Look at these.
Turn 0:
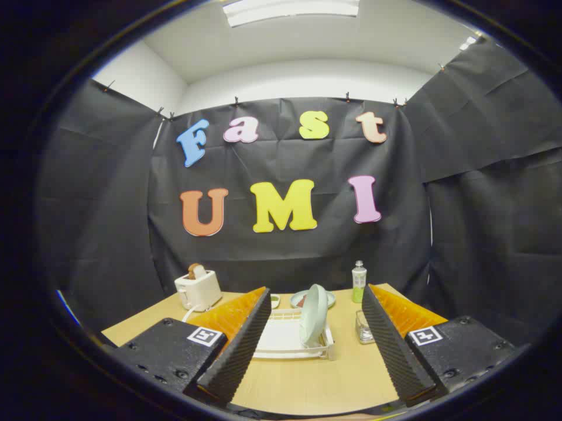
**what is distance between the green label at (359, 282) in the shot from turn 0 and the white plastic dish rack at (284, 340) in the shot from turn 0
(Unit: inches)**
15.7 inches

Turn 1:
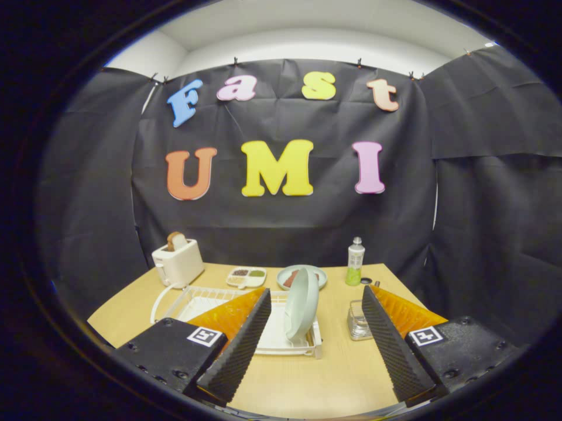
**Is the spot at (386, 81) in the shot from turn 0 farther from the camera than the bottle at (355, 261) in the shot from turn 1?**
yes

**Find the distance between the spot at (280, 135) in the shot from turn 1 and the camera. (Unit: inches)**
33.0 inches

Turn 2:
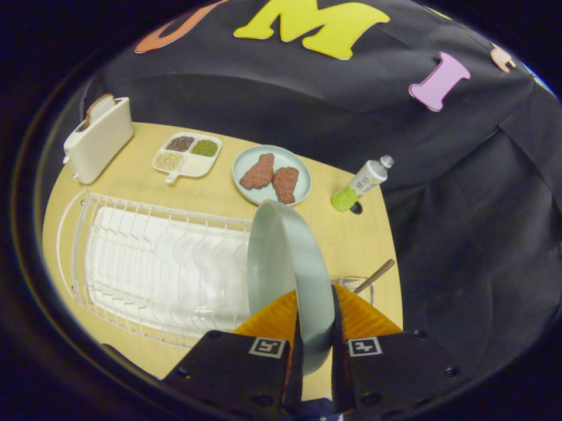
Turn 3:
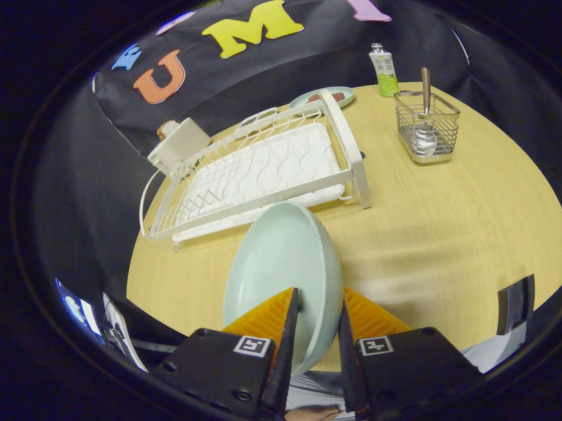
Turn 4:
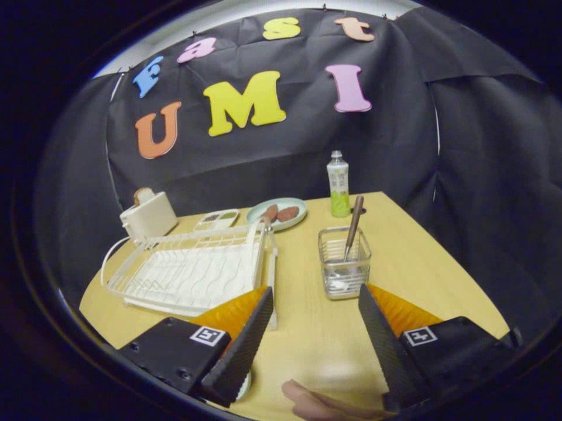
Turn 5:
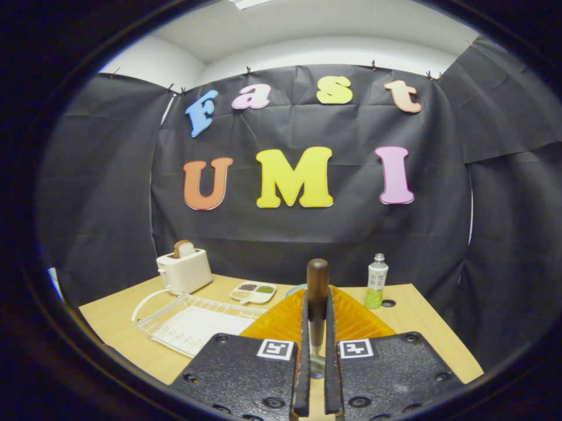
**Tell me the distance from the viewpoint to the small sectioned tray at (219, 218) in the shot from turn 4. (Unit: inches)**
27.2 inches

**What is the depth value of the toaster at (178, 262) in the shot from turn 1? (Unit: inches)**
23.8 inches

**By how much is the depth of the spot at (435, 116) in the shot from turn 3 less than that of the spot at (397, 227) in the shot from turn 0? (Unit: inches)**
30.1 inches

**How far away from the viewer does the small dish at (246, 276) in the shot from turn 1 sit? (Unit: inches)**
28.2 inches

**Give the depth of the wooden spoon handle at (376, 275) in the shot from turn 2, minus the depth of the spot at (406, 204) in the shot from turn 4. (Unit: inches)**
-18.9 inches

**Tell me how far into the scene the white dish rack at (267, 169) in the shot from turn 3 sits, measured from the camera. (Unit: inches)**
13.9 inches

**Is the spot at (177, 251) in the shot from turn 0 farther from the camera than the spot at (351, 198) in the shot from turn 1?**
yes

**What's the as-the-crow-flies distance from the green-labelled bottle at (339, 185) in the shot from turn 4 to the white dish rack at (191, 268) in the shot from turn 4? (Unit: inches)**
18.0 inches

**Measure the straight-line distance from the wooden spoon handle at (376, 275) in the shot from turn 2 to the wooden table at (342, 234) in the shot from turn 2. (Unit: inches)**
8.4 inches

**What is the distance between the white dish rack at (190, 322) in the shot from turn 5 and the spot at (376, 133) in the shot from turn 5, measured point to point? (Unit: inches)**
42.2 inches

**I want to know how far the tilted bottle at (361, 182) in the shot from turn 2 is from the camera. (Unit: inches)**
15.9 inches

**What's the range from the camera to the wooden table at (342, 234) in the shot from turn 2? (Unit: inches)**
18.9 inches

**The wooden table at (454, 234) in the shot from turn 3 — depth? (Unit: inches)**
5.8 inches

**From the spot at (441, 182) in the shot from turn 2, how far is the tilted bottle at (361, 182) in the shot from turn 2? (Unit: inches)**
23.0 inches

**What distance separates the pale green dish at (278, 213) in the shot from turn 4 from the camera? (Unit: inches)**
24.0 inches

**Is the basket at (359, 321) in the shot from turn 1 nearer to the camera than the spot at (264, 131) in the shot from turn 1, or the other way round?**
the basket at (359, 321) in the shot from turn 1

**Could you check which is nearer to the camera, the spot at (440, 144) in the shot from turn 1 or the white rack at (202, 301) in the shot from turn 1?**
the white rack at (202, 301) in the shot from turn 1

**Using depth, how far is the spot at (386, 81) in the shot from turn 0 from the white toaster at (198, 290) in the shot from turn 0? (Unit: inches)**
79.0 inches

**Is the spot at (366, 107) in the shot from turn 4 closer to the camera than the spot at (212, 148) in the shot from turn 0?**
yes

